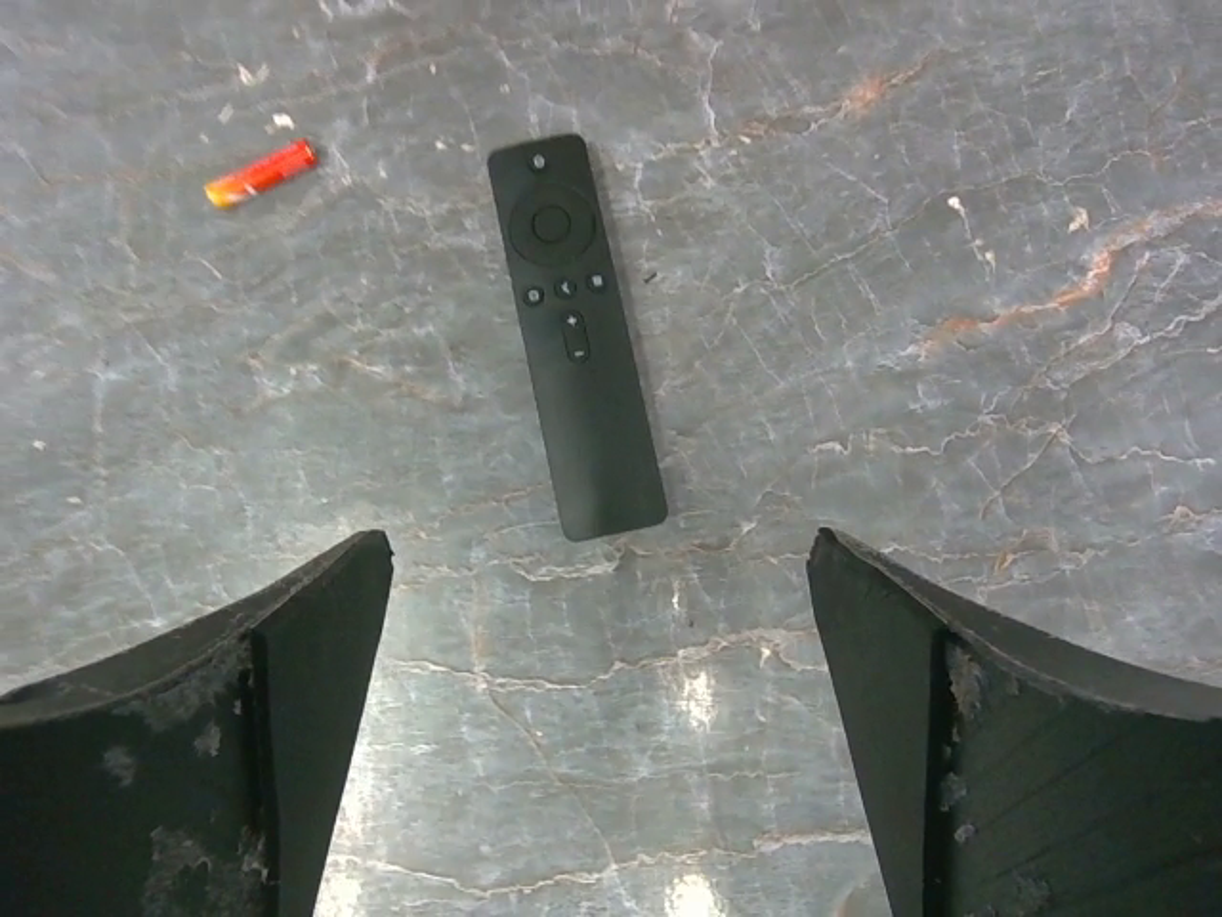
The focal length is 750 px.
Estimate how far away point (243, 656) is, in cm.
9.1
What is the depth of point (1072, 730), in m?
0.07
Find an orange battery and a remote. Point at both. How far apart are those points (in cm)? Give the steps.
Orange battery: at (252, 180), depth ≈ 28.4 cm
Remote: at (554, 228), depth ≈ 28.0 cm
Gap across the image ≈ 11.8 cm
Depth gap = 28.4 - 28.0 = 0.4 cm
Distance = √(gap across the image² + depth gap²) = √(11.8² + 0.4²) = 11.8 cm
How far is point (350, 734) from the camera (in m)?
0.13
